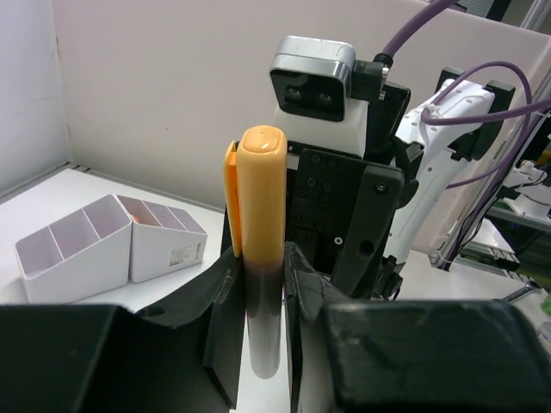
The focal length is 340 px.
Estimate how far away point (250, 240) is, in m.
0.112
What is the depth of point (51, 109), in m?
0.819
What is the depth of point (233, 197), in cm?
10.7
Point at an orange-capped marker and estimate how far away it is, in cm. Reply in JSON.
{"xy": [263, 216], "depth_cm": 10.6}
